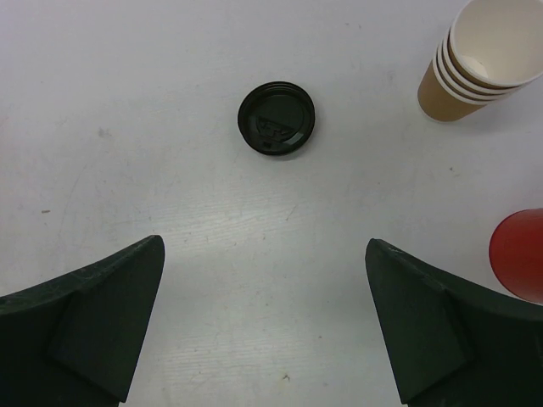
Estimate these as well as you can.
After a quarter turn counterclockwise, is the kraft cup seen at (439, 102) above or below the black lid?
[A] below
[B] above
[B]

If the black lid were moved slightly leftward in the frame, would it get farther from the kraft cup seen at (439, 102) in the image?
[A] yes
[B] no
[A]

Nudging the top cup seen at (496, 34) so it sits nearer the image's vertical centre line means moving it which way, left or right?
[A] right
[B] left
[B]

